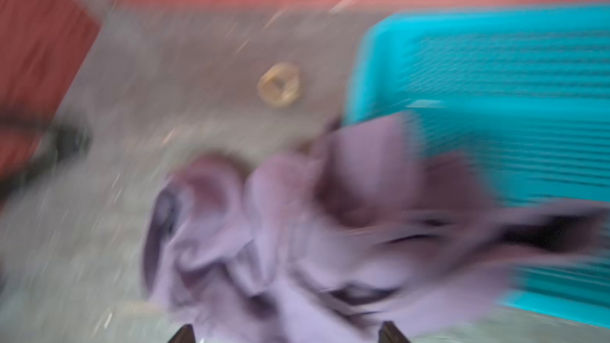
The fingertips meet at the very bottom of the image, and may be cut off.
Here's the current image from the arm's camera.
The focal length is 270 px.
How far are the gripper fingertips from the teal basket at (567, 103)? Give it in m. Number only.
0.417
